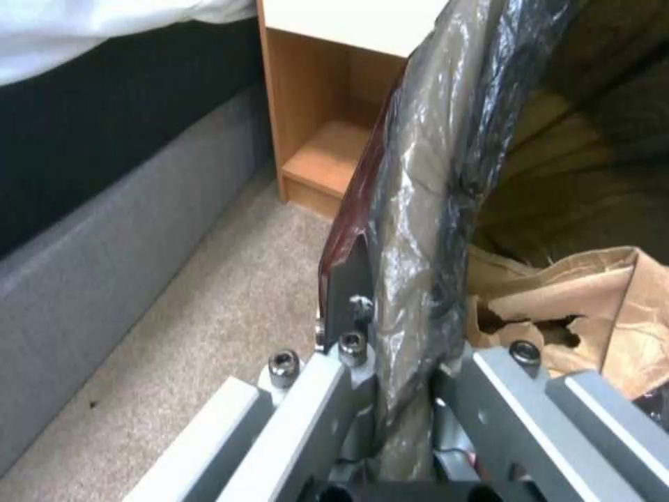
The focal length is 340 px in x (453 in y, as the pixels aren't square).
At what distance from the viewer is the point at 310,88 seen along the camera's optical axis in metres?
0.70

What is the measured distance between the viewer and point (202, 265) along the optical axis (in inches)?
24.40

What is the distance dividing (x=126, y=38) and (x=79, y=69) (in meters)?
0.06

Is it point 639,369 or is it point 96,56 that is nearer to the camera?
point 639,369

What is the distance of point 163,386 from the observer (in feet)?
1.59

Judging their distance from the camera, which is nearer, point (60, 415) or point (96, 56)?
point (96, 56)

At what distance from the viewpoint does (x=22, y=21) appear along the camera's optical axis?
31.9 centimetres

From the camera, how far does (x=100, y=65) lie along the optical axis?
383 millimetres

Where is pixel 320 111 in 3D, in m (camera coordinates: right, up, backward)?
(-0.030, 0.238, -0.759)

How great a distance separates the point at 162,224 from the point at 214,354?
17.6 cm

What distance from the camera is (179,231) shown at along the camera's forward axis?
580mm

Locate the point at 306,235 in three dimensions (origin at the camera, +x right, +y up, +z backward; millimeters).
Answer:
(-53, 26, -665)

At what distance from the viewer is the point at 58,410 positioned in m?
0.46

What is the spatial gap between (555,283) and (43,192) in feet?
1.59

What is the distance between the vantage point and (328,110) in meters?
0.78

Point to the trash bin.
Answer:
[419, 195]

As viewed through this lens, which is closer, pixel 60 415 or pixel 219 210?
pixel 60 415

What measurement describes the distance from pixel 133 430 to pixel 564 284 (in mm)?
504
